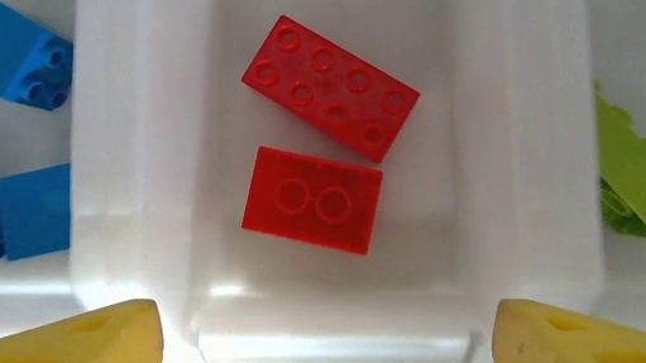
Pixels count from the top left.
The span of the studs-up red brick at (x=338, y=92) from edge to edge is 3.1 centimetres.
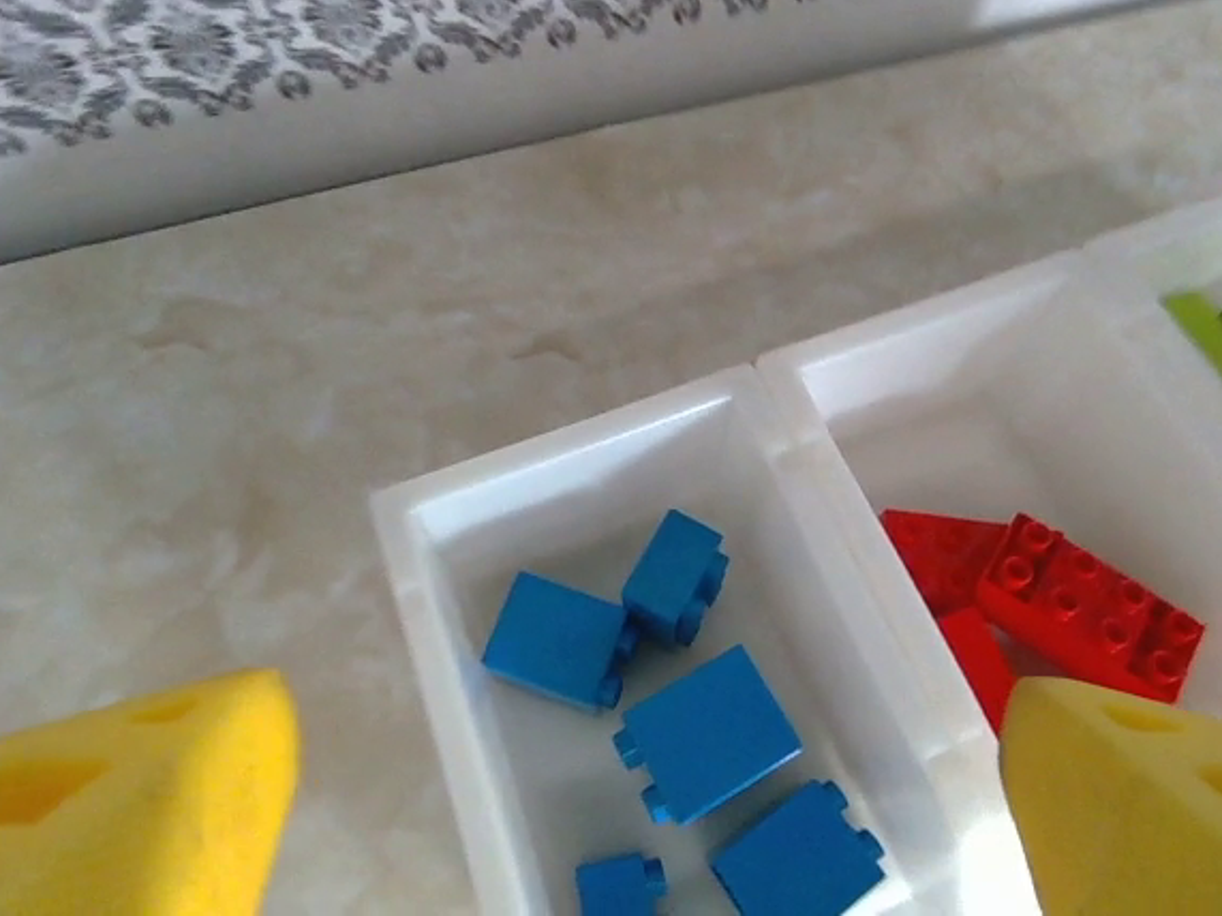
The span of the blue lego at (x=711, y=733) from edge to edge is 4.3 centimetres.
